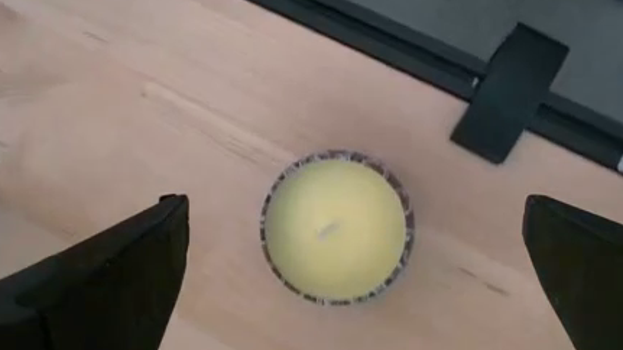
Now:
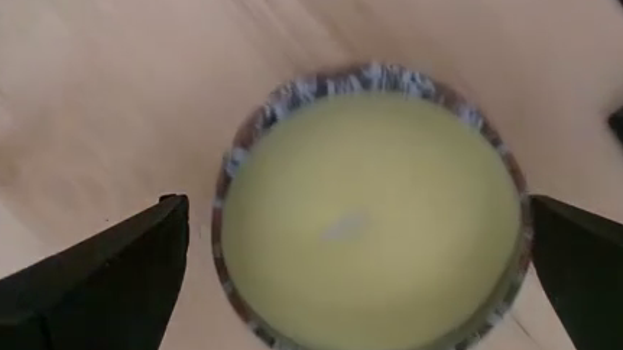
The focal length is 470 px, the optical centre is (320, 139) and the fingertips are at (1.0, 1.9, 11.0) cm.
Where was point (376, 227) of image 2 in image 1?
[336, 228]
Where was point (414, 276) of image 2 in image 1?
[361, 247]
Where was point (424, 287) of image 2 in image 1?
[367, 250]
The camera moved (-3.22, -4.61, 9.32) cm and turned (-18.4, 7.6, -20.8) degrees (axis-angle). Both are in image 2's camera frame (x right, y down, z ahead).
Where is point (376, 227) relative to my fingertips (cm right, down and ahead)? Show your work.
Match in image 1: (336, 228)
Lens distortion: small
Without the rotation = (336, 228) rotated by (18.4, -7.6, 20.8) degrees = (269, 67)
Parallax in y = 67 − 227 = -160 px
Pixels from centre = 67 − 139 = -72 px
Depth = (focal length × move down − pixels from centre × move ahead) ÷ parallax = (470 × (-4.61) − (-72) × 9.32) ÷ (-160) = (-2166.7 − (-671.04)) ÷ (-160) = -1495.66 ÷ (-160) = 9.3 cm
Right of the camera = (x − centre x) × depth ÷ focal length = (376 − 320) × 9.3 ÷ 470 = 1.1 cm
Down from the camera = (y − centre y) × depth ÷ focal length = (227 − 139) × 9.3 ÷ 470 = 1.7 cm
Offset = (right, down, depth) − fingertips = (1.1, 1.7, 9.3) − (1.0, 1.9, 11.0) = (0.1, -0.2, -1.7) cm
Would closing now pinch that exact spot? yes
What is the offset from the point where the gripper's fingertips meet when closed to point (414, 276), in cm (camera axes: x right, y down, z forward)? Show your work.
Match in image 1: (361, 247)
Lens distortion: small
Without the rotation = (361, 247) rotated by (18.4, -7.6, 20.8) degrees = (286, 93)
Parallax in y = 93 − 276 = -183 px
Pixels from centre = 93 − 139 = -46 px
Depth = (focal length × move down − pixels from centre × move ahead) ÷ parallax = (470 × (-4.61) − (-46) × 9.32) ÷ (-183) = (-2166.7 − (-428.72)) ÷ (-183) = -1737.98 ÷ (-183) = 9.5 cm
Right of the camera = (x − centre x) × depth ÷ focal length = (414 − 320) × 9.5 ÷ 470 = 1.9 cm
Down from the camera = (y − centre y) × depth ÷ focal length = (276 − 139) × 9.5 ÷ 470 = 2.8 cm
Offset = (right, down, depth) − fingertips = (1.9, 2.8, 9.5) − (1.0, 1.9, 11.0) = (0.9, 0.9, -1.5) cm
Would closing now pinch that exact spot? yes
